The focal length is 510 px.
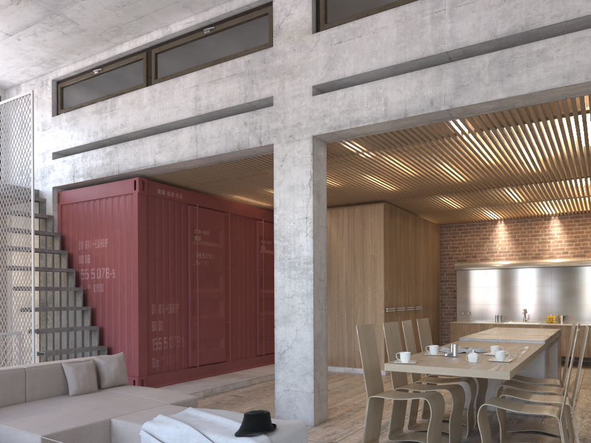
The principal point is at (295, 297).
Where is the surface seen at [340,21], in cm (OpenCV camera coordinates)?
(50, -303, 555)

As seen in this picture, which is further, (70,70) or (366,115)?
(70,70)

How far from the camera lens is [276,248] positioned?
5910 millimetres

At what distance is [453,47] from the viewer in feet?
15.9

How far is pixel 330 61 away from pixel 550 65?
2.23 meters

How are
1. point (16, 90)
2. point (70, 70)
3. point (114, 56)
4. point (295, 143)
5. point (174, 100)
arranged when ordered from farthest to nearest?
1. point (16, 90)
2. point (70, 70)
3. point (114, 56)
4. point (174, 100)
5. point (295, 143)

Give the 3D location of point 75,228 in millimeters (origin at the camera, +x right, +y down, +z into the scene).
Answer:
(-3496, -1108, 8057)

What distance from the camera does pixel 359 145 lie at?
20.0ft

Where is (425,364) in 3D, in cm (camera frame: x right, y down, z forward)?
(109, 56, 427)

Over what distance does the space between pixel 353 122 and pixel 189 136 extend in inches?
93.4

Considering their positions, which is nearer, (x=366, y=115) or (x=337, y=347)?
(x=366, y=115)

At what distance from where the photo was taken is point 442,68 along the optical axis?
4892 mm

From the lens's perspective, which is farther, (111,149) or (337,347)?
(337,347)

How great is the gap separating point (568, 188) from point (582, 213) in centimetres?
299

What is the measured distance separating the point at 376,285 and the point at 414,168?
277 cm

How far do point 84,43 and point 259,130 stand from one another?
335 cm

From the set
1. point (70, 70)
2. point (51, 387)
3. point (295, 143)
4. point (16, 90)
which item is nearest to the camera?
point (51, 387)

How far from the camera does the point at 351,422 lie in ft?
19.2

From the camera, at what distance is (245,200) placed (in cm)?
939

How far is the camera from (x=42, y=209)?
833 cm

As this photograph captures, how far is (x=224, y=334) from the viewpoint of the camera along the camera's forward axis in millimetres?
8905

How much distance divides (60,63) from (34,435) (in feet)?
21.3

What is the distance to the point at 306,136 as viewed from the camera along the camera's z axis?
5695mm
